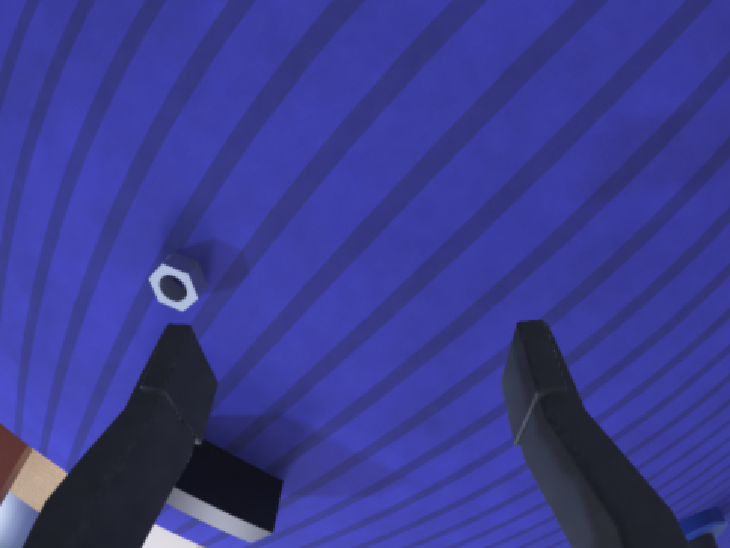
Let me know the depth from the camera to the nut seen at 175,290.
Looks like 167 millimeters.
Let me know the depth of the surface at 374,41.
Looks like 118 millimeters.
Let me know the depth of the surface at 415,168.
Looks like 139 millimeters.
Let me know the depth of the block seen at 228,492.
Looks like 213 millimeters.
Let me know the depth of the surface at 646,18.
Looks like 103 millimeters.
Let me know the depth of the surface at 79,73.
Looks like 125 millimeters.
